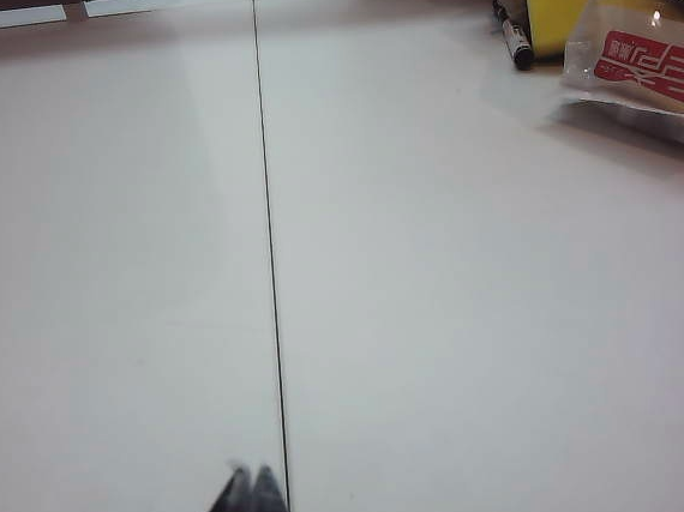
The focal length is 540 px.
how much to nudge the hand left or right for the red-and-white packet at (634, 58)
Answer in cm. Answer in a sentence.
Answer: The lateral move that lines the hand up with the red-and-white packet at (634, 58) is 20 centimetres to the right.
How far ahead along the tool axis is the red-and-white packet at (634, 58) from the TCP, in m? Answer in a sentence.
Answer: Looking down the gripper's axis, the fingertips are behind the red-and-white packet at (634, 58) by 0.29 metres.
